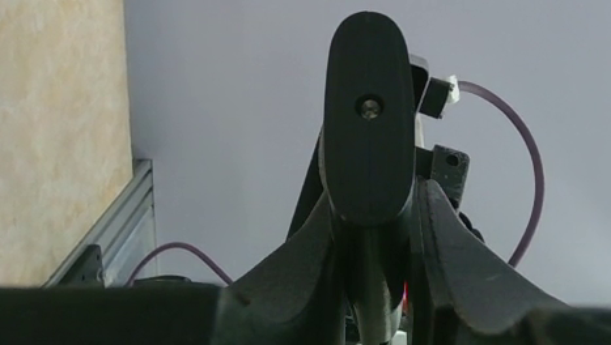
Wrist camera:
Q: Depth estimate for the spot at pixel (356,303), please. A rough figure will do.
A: Approx. 12 centimeters
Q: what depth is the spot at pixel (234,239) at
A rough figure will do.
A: Approx. 92 centimeters
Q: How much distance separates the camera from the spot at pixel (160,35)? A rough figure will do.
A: Approx. 80 centimeters
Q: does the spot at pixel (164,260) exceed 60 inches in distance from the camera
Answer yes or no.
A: No
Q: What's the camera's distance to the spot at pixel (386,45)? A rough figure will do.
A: Approx. 9 centimeters
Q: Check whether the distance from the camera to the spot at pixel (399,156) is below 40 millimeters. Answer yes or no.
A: No
